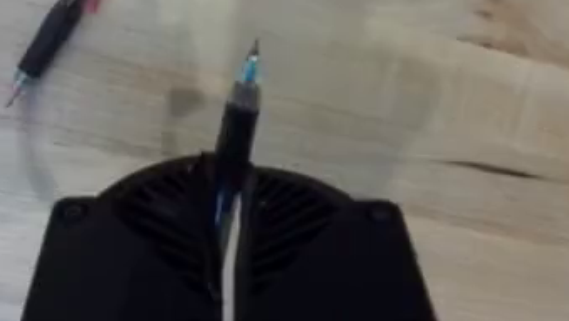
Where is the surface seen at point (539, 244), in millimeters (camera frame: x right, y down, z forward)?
(136, 45, 351)

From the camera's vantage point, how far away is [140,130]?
29.0 centimetres

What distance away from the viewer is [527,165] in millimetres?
334

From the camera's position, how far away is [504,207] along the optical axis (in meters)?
0.340

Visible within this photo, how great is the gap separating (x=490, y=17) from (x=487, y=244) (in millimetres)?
121

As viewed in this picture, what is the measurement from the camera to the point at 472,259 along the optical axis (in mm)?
346

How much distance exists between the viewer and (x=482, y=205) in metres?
0.337

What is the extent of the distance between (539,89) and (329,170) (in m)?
0.113

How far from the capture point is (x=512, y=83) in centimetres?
31.8

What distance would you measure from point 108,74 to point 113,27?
0.87 inches

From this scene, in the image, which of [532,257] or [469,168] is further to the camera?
[532,257]

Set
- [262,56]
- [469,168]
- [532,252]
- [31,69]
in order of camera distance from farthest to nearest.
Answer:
[532,252], [469,168], [262,56], [31,69]

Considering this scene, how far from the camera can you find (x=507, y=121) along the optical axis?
1.065 ft

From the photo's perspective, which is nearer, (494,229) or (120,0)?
(120,0)

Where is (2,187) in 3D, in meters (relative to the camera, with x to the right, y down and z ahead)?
(-0.136, 0.013, 0.286)

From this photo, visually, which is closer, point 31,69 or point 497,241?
point 31,69

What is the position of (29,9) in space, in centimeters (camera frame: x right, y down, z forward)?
(-11.5, -6.8, 26.3)

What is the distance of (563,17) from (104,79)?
0.737 ft

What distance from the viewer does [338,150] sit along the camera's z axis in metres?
0.312

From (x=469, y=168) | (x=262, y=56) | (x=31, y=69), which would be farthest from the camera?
(x=469, y=168)

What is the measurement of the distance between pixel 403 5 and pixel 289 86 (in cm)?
6.6

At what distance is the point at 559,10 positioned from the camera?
0.311 metres

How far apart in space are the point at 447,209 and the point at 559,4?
0.378ft
